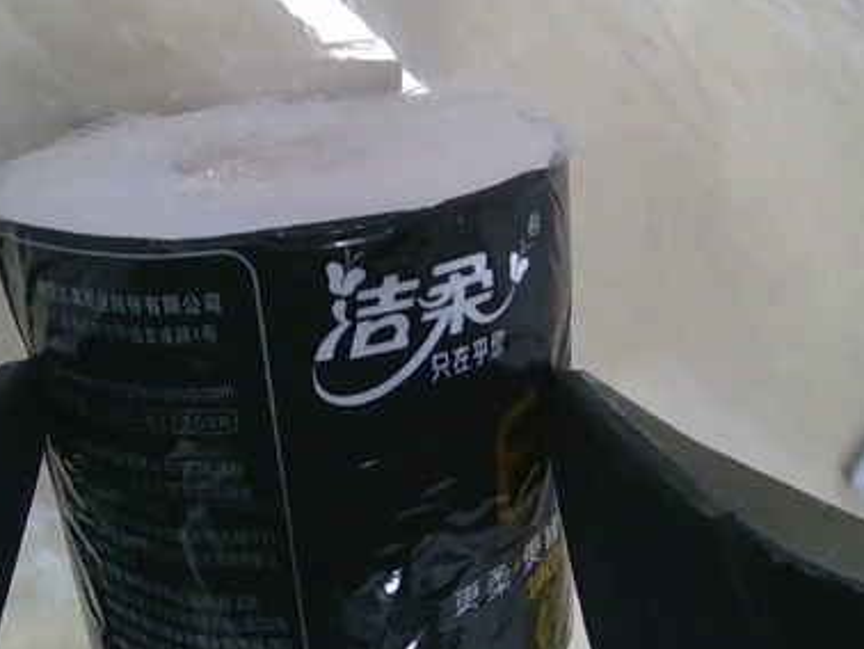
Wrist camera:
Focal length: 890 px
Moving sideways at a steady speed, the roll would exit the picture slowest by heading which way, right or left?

right

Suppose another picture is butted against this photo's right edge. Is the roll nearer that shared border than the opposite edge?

no

